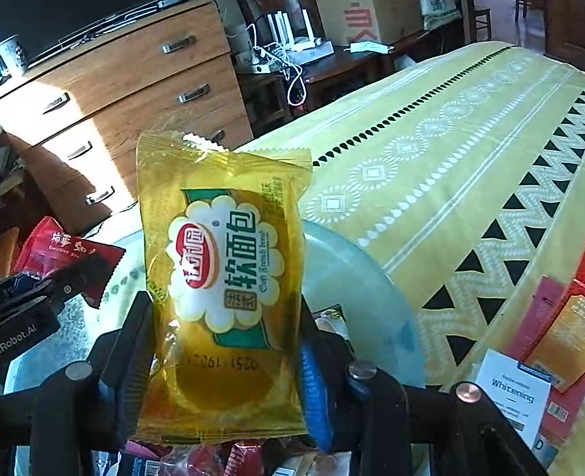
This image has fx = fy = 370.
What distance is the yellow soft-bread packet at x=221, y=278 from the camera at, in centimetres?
10.1
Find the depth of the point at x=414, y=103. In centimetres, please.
72.6
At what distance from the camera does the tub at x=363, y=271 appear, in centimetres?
31.0
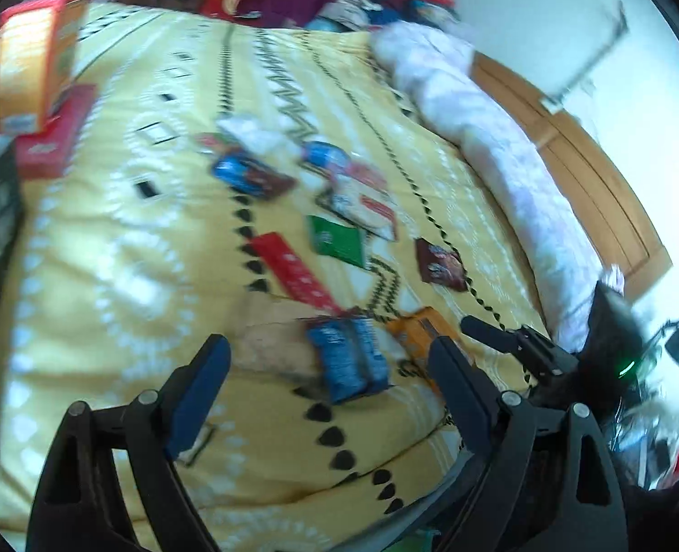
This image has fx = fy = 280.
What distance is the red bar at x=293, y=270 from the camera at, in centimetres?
23.6
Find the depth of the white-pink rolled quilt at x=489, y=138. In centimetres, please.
59.8
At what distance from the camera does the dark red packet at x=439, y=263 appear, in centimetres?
35.3
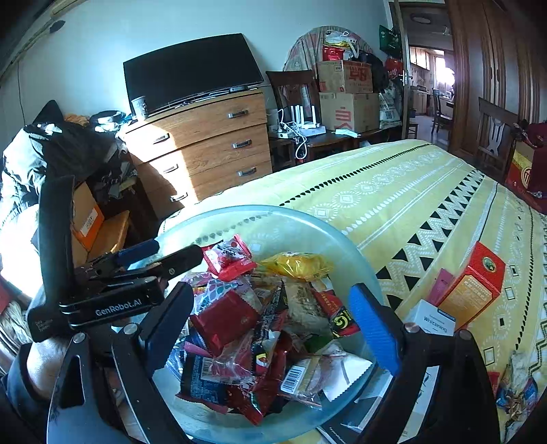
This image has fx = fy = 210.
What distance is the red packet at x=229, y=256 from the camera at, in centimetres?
34.1
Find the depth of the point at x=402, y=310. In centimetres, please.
30.0
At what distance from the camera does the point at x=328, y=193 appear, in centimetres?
58.2
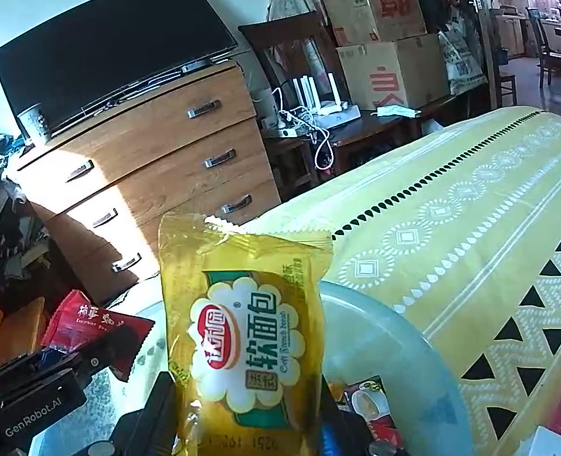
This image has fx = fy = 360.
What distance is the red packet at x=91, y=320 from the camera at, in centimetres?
20.1
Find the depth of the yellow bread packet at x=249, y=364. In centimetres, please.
9.8
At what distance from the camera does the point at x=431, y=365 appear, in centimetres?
23.7
